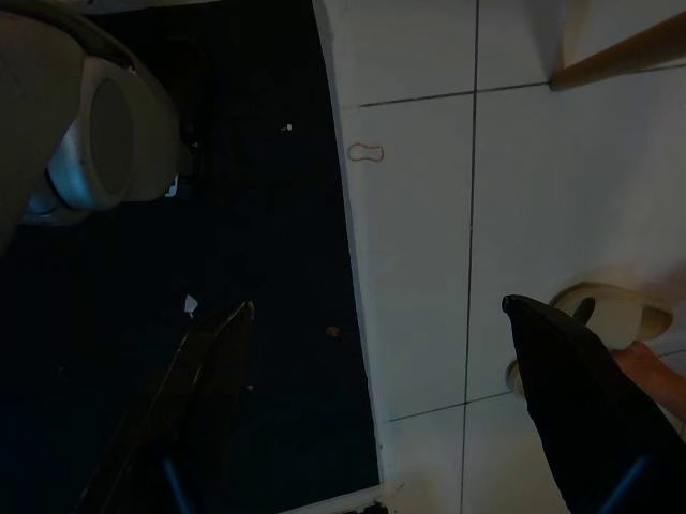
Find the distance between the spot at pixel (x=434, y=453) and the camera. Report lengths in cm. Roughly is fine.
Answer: Approximately 95 cm.
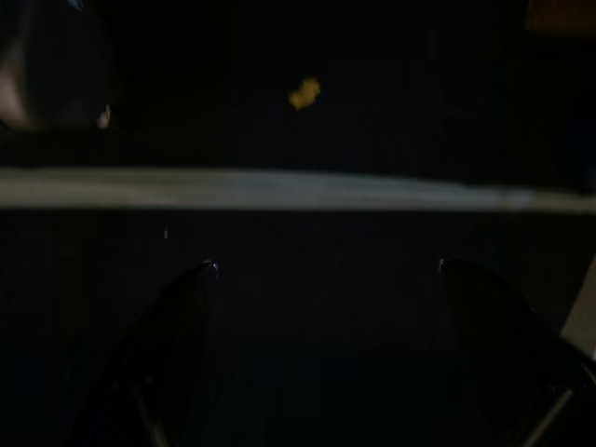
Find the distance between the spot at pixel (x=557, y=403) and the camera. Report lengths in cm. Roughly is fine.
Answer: Approximately 6 cm.
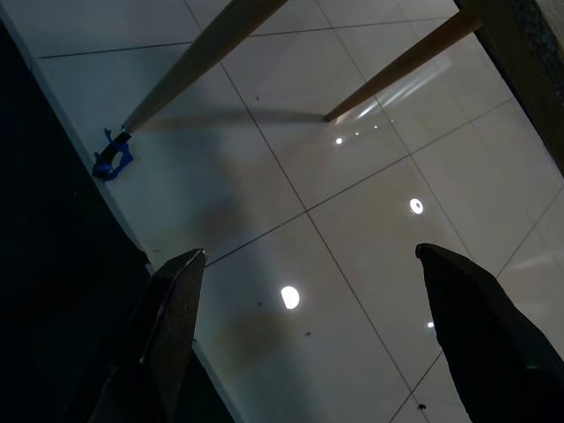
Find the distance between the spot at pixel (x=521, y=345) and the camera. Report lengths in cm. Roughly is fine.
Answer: Approximately 7 cm.
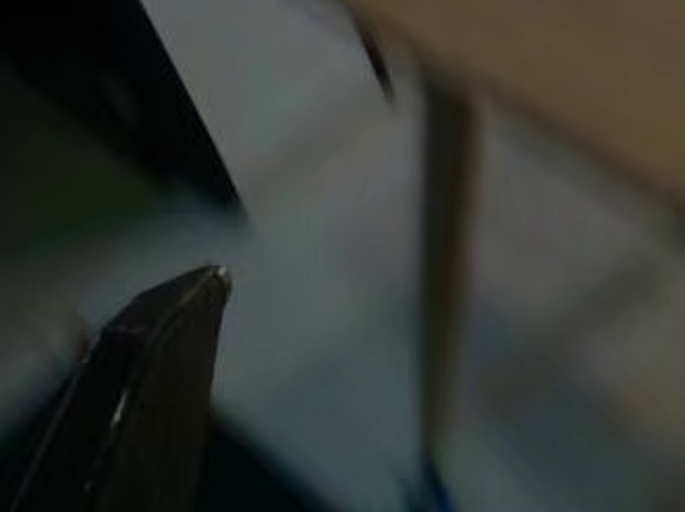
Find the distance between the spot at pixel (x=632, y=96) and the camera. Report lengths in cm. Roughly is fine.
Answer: Approximately 24 cm.
